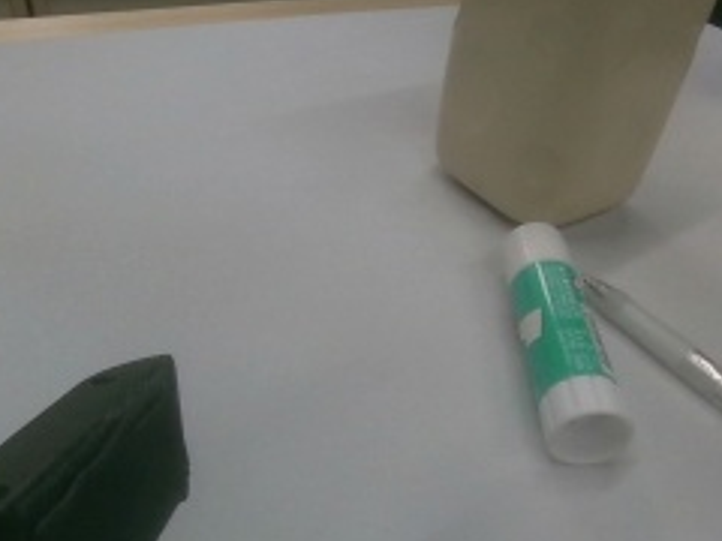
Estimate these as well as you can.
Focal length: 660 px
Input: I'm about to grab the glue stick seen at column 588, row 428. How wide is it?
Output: 2.1 centimeters
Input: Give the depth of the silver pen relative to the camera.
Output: 23.6 centimeters
